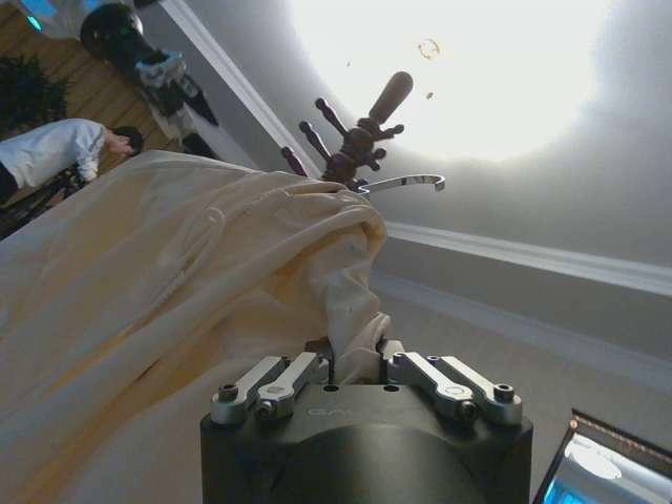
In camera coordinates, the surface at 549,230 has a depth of 275 cm.
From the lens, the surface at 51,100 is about 380 cm away.
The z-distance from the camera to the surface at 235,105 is 382 cm.
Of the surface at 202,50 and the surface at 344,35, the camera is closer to the surface at 344,35.
